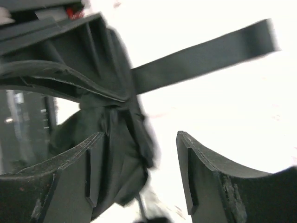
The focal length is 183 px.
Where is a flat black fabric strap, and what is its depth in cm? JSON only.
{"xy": [204, 51], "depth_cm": 18.1}
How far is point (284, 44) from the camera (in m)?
0.157
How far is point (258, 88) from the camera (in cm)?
16.8
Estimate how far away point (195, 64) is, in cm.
18.6
